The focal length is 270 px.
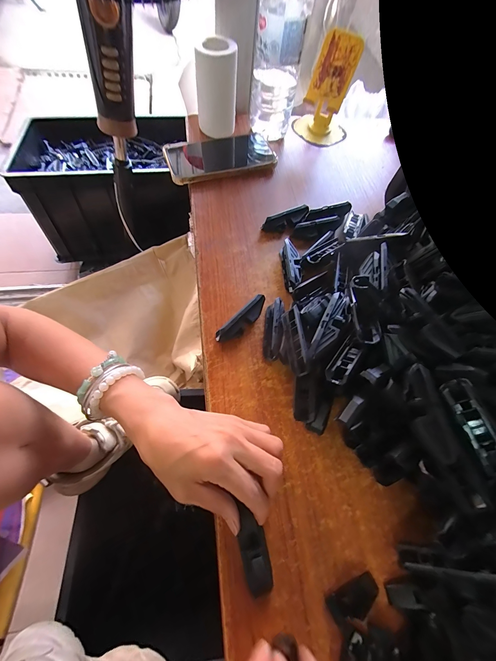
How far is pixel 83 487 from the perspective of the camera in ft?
1.47

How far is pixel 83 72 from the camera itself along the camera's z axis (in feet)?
5.42

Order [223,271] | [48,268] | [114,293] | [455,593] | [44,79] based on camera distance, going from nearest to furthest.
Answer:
[455,593] < [223,271] < [114,293] < [48,268] < [44,79]

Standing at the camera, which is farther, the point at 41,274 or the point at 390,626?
the point at 41,274

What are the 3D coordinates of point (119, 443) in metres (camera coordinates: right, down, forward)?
(-0.201, 0.177, 0.425)

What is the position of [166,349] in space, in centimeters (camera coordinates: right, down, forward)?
(-26.3, 6.0, 87.5)

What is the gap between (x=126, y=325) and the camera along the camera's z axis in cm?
87.9

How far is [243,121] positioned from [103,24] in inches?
9.36

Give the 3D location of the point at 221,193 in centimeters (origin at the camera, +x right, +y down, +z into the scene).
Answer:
(-3.9, -20.8, 41.1)

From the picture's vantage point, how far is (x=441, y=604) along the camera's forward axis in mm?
201

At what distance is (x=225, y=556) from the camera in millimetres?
219

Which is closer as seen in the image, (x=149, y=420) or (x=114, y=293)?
(x=149, y=420)

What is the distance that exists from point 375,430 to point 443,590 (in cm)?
12.0

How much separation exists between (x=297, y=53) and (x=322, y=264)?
30.2cm

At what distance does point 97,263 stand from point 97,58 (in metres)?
0.64

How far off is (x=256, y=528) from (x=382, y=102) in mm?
910

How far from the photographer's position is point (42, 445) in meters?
0.27

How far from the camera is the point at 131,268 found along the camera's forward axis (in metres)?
0.85

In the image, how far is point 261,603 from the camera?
0.21 meters

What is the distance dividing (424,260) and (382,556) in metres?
0.28

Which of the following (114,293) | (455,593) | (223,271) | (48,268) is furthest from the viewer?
(48,268)

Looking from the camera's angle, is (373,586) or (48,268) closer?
(373,586)

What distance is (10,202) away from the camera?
3.684 ft
